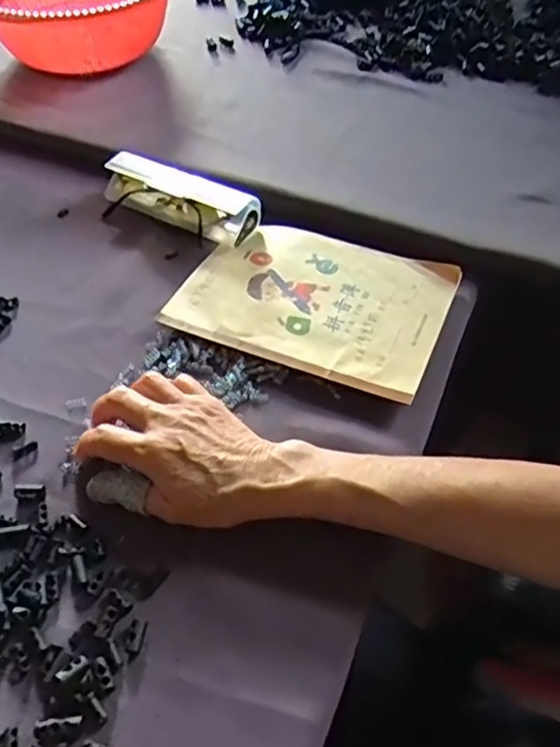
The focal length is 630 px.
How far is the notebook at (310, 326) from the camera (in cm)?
50.7
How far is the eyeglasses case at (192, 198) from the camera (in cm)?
57.1
